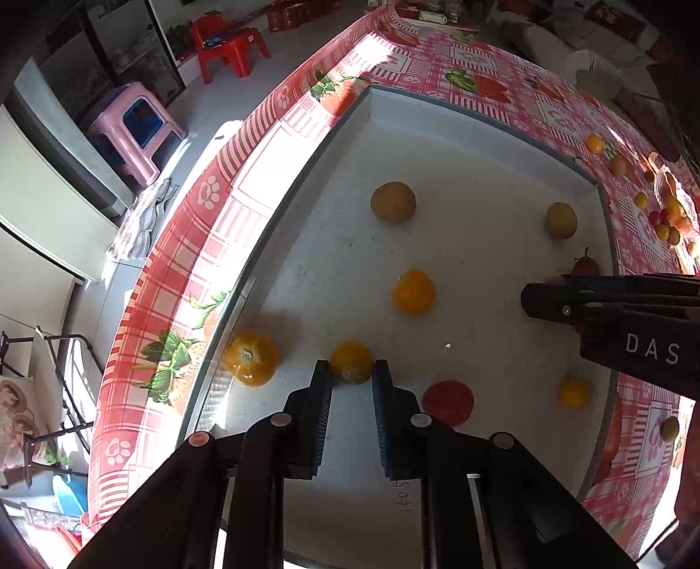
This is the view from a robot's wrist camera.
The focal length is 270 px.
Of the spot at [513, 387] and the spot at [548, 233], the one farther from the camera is the spot at [548, 233].
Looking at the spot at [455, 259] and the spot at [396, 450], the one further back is the spot at [455, 259].
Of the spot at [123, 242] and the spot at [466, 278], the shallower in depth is the spot at [466, 278].
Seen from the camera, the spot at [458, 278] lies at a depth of 14.3 cm.
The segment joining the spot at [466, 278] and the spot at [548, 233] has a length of 8.7 cm.
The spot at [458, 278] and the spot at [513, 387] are 6.9 cm apart.
